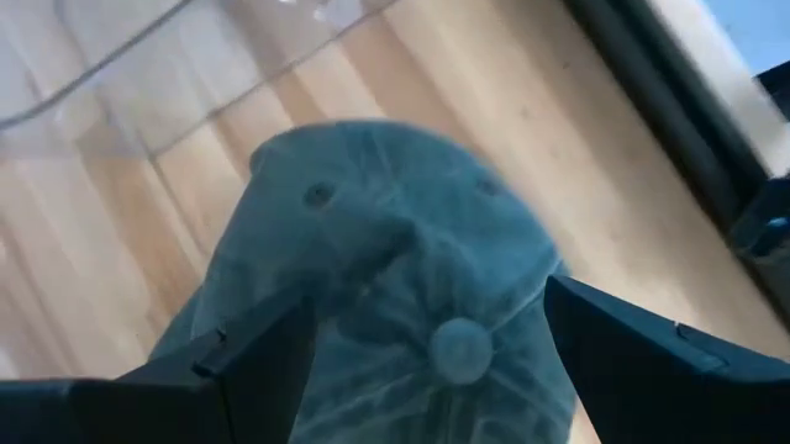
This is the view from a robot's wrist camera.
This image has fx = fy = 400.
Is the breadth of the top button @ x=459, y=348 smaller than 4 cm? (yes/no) yes
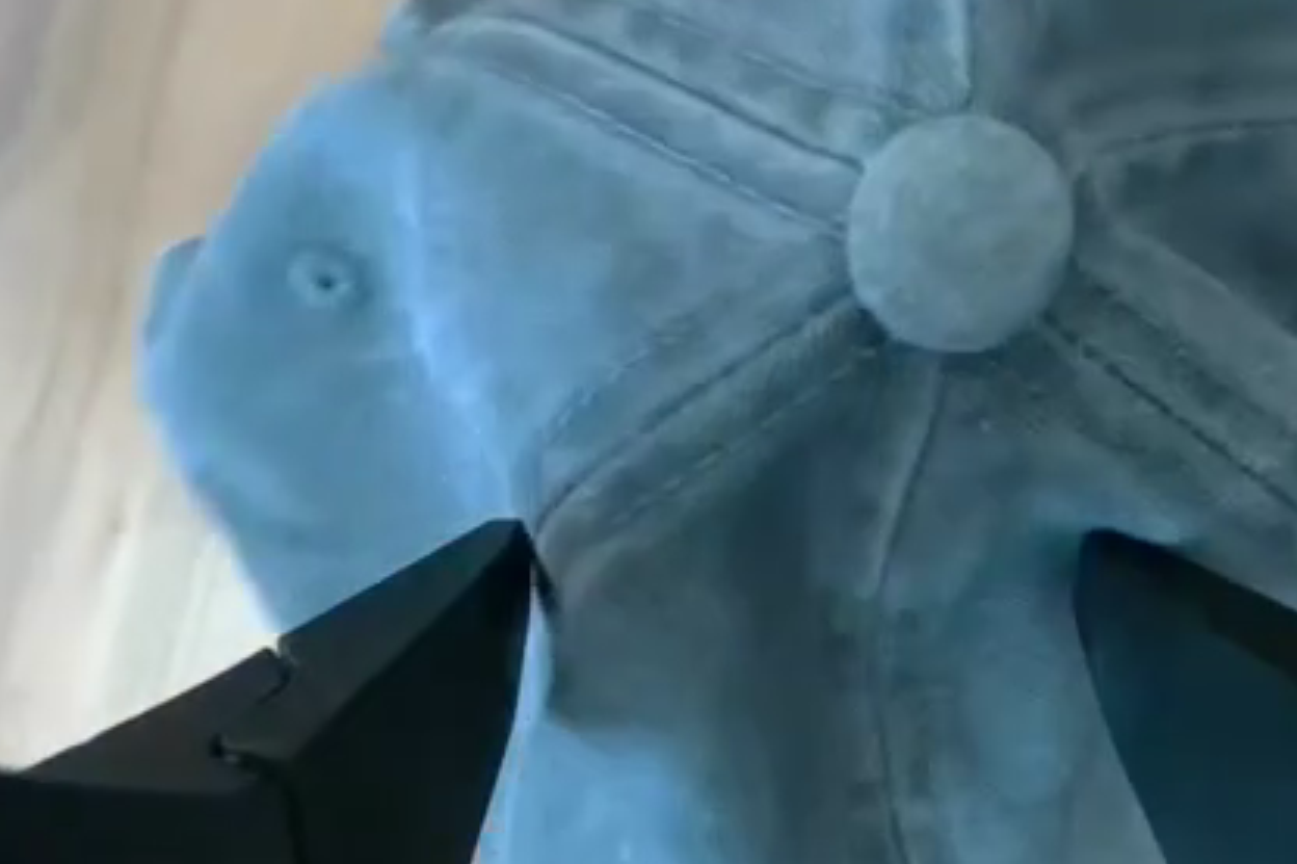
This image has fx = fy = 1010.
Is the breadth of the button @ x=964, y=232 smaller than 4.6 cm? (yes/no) yes
